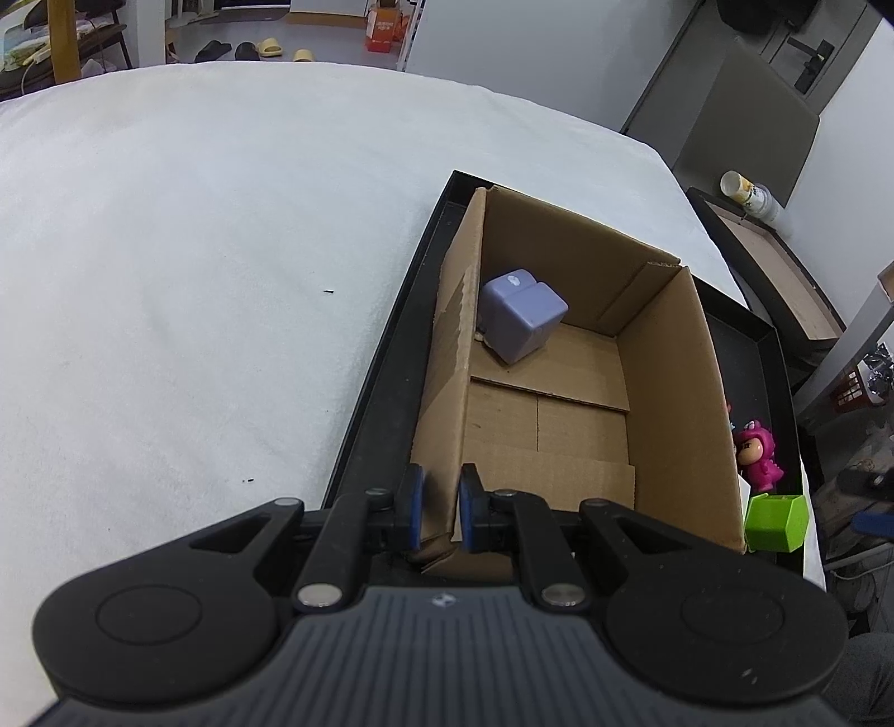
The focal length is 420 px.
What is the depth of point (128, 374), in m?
0.200
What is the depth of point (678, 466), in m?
0.193
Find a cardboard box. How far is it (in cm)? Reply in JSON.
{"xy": [665, 403], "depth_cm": 21.9}
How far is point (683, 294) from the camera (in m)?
0.221
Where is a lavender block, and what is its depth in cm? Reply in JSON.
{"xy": [522, 316], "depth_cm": 22.6}
